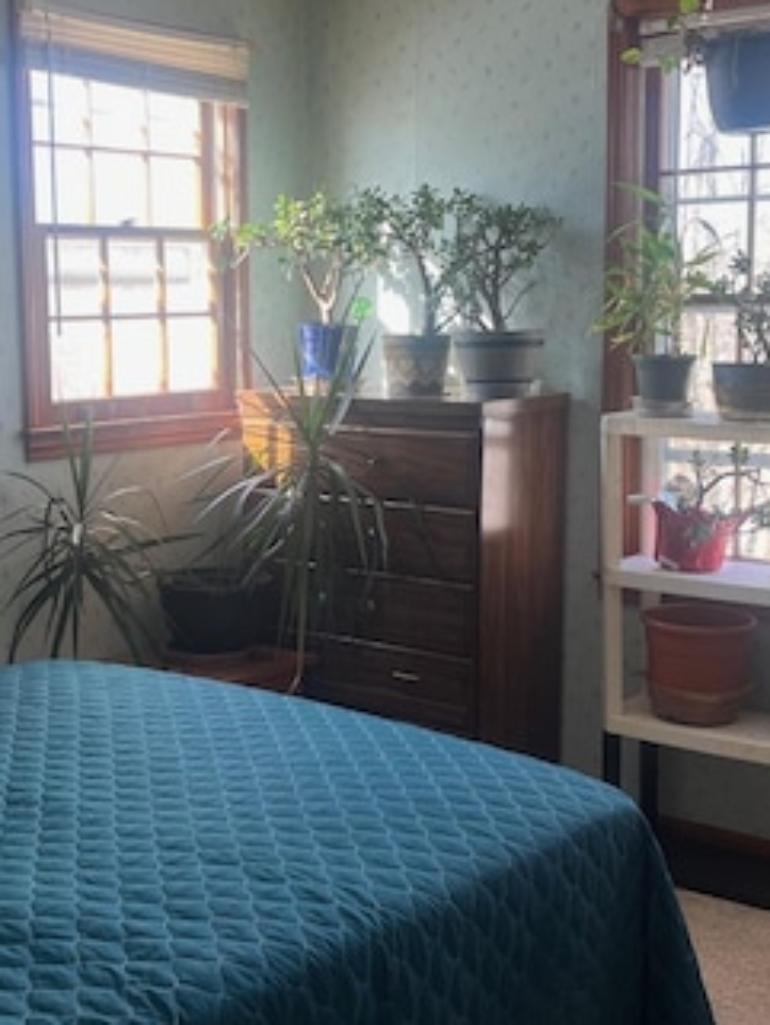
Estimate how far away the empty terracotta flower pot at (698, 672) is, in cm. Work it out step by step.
Opposite edges: (696, 603), (696, 728)
Physical span ~ 30.0 cm
Span in pixels = 728 - 603 = 125 px
Focal length ~ 1500 px
Depth = focal length * physical span / span in pixels = 1500 * 30.0 / 125 = 360.0 cm
